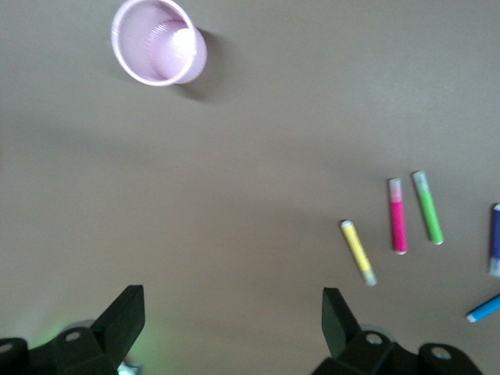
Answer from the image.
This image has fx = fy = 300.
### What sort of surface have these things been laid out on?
They are on a smooth, greyish surface.

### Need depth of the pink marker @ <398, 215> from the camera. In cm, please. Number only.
48.0

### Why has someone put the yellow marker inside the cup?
The yellow marker isn't inside the cup; it is lying outside it, near the other markers.

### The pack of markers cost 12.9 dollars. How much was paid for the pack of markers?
12.9 dollars

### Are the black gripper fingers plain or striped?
Plain

